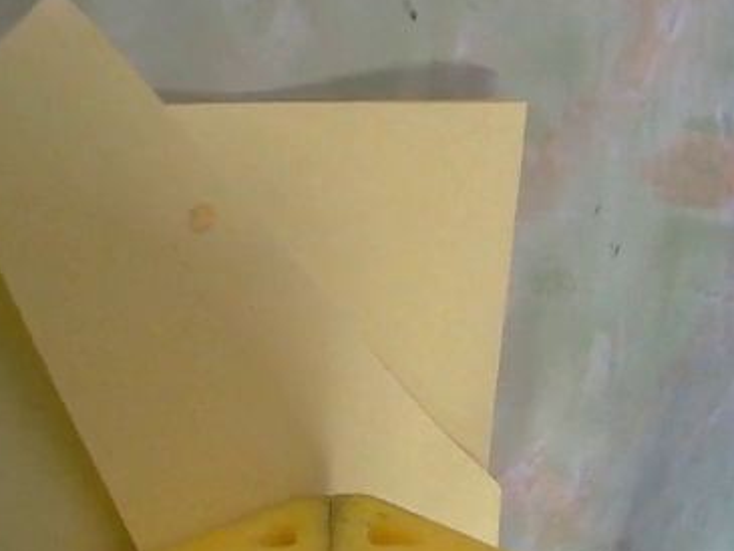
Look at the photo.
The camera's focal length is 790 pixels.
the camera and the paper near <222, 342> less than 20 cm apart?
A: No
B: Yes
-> B
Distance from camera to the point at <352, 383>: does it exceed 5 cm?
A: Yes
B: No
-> A
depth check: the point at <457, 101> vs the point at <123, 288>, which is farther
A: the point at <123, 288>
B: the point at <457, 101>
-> B
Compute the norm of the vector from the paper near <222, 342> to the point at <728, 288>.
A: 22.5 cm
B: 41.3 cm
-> A
